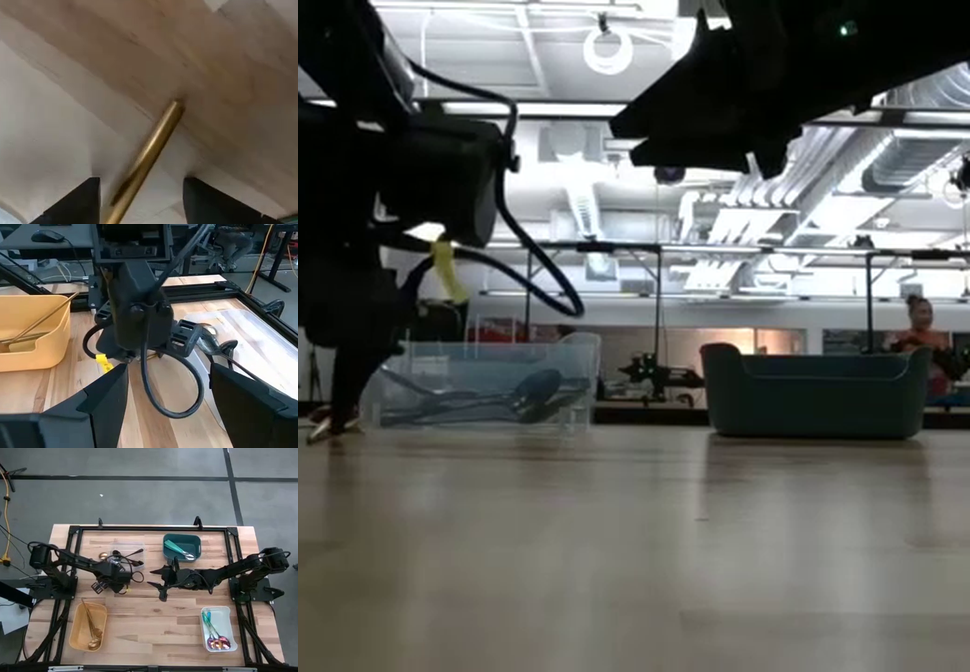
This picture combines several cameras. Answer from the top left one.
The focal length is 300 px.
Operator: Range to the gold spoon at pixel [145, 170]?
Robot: roughly 98mm
